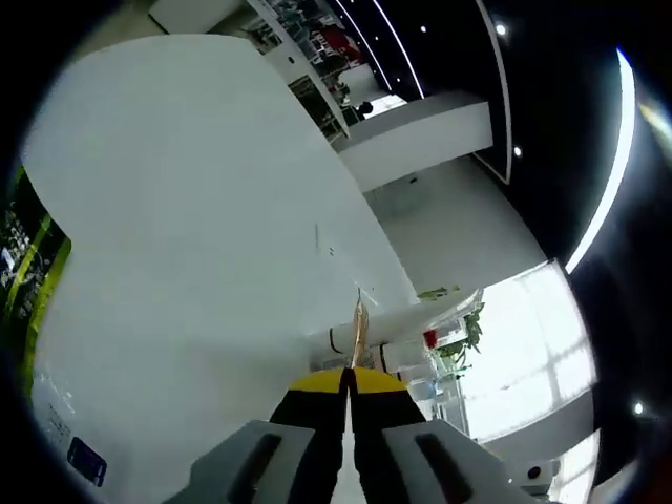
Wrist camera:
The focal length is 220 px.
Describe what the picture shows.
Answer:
A fisheye view from a gripper with black and yellow fingertips shows a large white surface in a room with a dark ceiling, glowing strip lights, green plants and a bright window.
Which is at a greater distance from the camera, point 473,183 or the point at 471,329?
Answer:
Point 473,183.
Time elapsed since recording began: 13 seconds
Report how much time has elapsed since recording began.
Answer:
13 seconds have elapsed since recording began.
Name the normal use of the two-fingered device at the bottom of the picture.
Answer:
Grasping and holding objects
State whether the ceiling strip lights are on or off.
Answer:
The ceiling strip lights are on.
